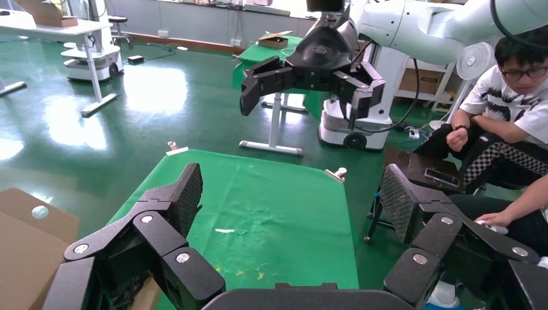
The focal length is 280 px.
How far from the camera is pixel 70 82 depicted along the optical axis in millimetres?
2993

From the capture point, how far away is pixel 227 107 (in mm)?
2764

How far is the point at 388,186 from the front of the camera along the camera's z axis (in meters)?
0.150

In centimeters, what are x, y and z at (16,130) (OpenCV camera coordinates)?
(-195.4, -21.0, 210.9)

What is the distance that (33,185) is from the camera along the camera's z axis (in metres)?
1.627

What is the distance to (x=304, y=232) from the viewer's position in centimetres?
68.0

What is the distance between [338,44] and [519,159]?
124.6 cm

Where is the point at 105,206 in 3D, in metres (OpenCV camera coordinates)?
(-0.927, 0.267, 1.532)

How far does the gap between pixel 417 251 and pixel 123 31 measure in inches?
205.98

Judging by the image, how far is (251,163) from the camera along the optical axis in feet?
2.974

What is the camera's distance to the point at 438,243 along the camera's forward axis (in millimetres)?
92

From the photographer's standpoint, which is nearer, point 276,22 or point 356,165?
point 356,165

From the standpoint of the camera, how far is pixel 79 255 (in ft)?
0.288

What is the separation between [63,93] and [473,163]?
11.132 ft

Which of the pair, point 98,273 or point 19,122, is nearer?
point 98,273

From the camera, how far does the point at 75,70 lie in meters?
2.918

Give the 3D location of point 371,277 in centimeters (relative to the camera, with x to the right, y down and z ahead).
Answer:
(47.2, 57.9, 135.9)

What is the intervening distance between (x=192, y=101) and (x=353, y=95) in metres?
2.739

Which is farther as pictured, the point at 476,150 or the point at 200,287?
the point at 476,150

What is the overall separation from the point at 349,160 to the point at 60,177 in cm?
197.5

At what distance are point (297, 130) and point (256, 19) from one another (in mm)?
2306

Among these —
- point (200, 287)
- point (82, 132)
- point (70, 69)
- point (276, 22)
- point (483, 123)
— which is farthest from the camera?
point (276, 22)

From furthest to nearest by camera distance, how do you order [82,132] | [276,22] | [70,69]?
1. [276,22]
2. [70,69]
3. [82,132]
